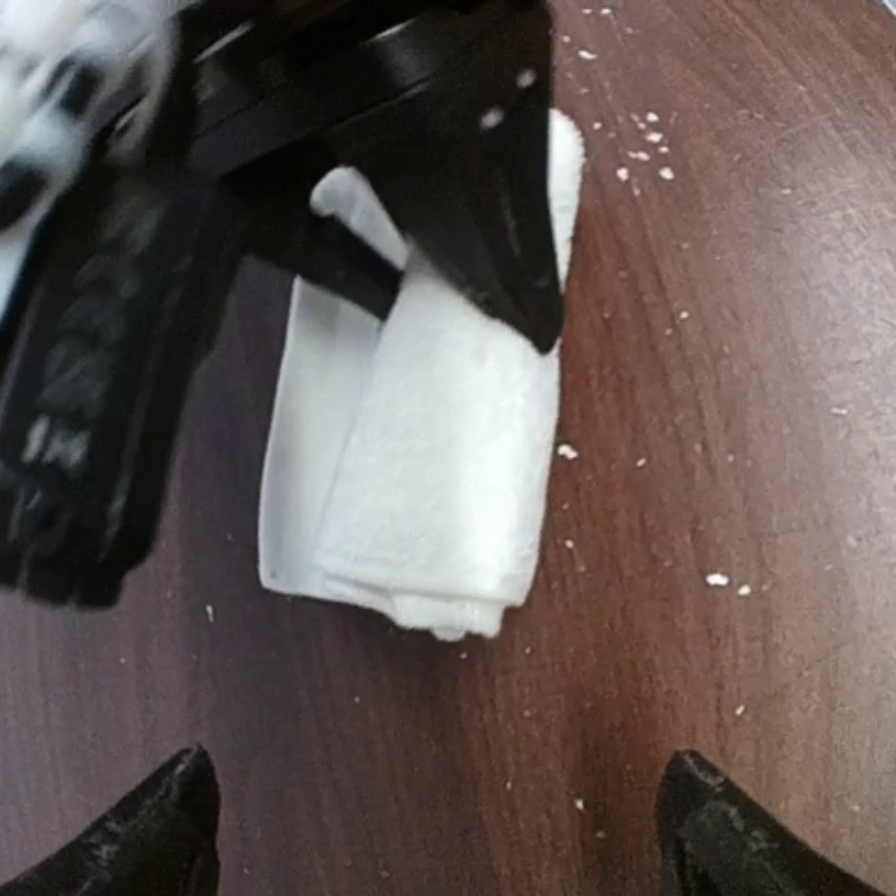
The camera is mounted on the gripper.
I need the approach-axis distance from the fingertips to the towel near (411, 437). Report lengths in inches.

2.2

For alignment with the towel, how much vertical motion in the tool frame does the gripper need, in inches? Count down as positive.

-1.5

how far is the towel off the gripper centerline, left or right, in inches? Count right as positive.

-0.2

